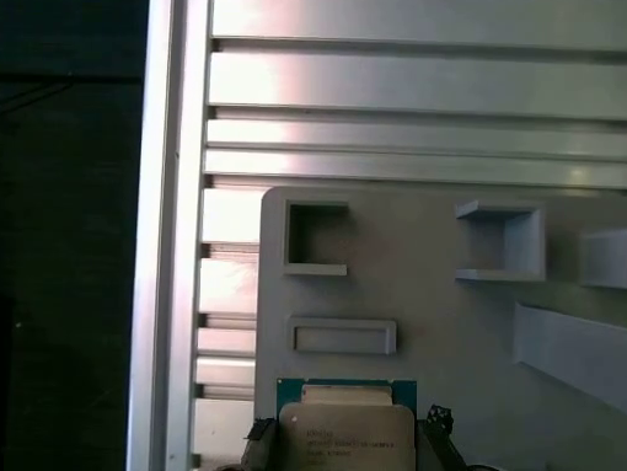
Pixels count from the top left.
What's the distance to the spot at pixel (306, 324) from the camera position in centimetres? Round it. Number only. 26
What's the distance to the cpu at (342, 460) from the camera position in centimetres? Round it. Number only. 15
What's the distance to the spot at pixel (354, 283) from the camera position in centimetres? Round it. Number only. 27
What's the distance to the spot at pixel (64, 143) from the camera position in centimetres? Round it. Number only. 113
What's the distance to the spot at pixel (387, 228) from the camera position in centimetres? Round it. Number only. 27
What's the distance to the spot at pixel (108, 138) from the camera position in centimetres? Round it. Number only. 112
